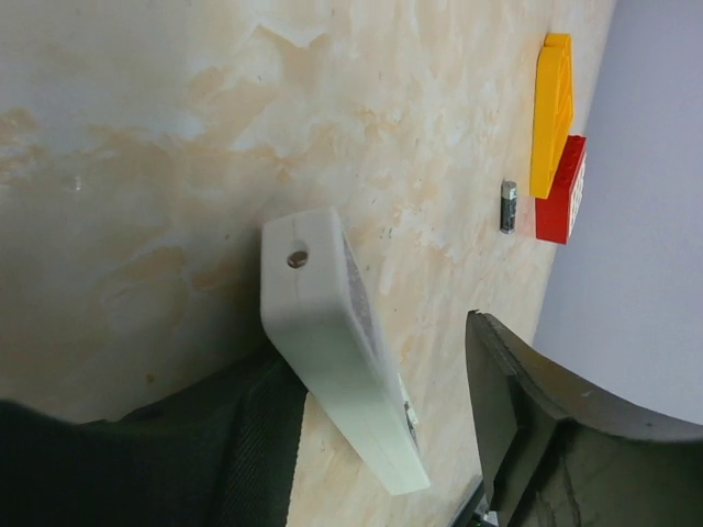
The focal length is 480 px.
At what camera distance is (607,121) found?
69.6 centimetres

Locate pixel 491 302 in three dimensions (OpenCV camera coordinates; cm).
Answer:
(11.6, 3.2, 38.5)

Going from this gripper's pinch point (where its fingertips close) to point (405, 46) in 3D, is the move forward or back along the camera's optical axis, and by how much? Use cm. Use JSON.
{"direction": "forward", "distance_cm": 2.0}

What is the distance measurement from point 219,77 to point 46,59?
0.113ft

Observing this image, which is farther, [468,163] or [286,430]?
[468,163]

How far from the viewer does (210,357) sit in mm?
122

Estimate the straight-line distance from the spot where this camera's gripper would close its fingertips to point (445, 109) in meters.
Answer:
0.113

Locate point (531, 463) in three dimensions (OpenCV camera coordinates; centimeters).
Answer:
(3.3, 3.6, 8.3)

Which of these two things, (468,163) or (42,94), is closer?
(42,94)

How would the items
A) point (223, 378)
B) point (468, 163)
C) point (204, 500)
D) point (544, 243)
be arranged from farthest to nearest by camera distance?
point (544, 243) → point (468, 163) → point (223, 378) → point (204, 500)

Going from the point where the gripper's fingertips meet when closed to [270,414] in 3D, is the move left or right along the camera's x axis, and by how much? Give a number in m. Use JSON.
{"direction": "left", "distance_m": 0.030}

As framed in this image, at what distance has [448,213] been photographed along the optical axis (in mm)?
247

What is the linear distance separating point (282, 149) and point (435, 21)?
9.9cm

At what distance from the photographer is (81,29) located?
0.261 feet

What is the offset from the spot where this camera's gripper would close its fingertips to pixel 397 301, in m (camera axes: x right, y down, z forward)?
(0.008, -0.002, 0.067)

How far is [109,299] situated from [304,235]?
0.041 m

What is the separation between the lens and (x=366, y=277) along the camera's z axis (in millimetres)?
184

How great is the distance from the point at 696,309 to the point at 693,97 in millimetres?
307

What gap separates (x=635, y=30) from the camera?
0.680 meters

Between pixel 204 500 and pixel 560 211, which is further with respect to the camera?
pixel 560 211

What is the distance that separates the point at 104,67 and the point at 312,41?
0.059 meters

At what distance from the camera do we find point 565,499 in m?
0.068

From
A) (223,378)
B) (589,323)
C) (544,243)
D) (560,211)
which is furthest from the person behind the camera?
(589,323)

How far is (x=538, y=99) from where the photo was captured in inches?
13.82

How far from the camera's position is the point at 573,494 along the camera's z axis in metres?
0.065

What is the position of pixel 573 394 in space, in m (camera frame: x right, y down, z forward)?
(0.043, 0.025, 0.088)

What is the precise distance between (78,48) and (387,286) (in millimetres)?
143
